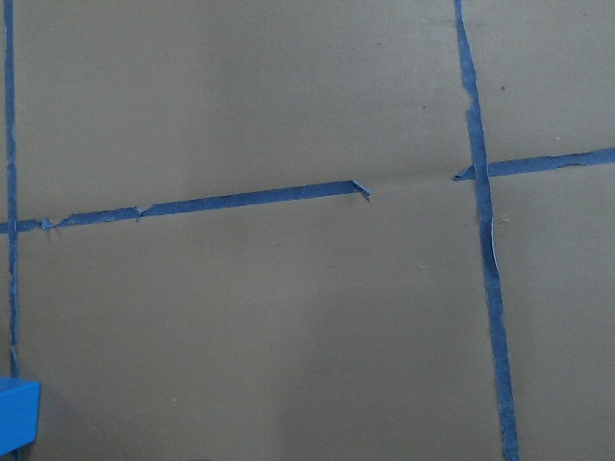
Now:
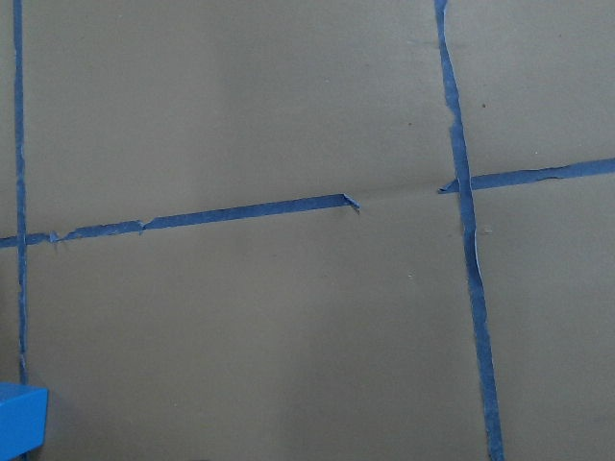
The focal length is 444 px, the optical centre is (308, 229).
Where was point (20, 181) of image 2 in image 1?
[11, 165]
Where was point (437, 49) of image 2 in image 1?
[454, 28]
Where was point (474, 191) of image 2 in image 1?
[491, 178]
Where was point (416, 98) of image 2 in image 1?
[431, 79]
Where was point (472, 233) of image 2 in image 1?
[488, 223]
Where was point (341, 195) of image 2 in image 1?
[350, 182]
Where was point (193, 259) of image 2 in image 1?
[193, 248]
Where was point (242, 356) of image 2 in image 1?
[245, 350]
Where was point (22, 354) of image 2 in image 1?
[13, 346]
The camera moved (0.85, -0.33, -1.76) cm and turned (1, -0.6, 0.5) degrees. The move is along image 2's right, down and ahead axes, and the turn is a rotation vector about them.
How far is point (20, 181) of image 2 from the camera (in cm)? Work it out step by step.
Same point in image 1: (11, 165)
Lens distortion: small
Without the rotation = (11, 165) rotated by (-1, 0.6, -0.5) degrees = (18, 176)
Shift in y = 176 - 181 = -5 px, too small to triangulate
Depth: about 42.2 cm
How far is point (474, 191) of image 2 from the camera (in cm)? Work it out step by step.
Same point in image 1: (491, 178)
Lens distortion: small
Without the rotation = (491, 178) rotated by (-1, 0.6, -0.5) degrees = (496, 184)
Shift in x = 496 - 474 = 22 px
Pixels from centre = 496 - 308 = 188 px
Depth = (focal length * move right - pixels from centre * move ahead) / shift = (444 * 0.85 - 188 * (-1.76)) / 22 = (377.4 - (-330.88)) / 22 = 708.28 / 22 = 32.2 cm
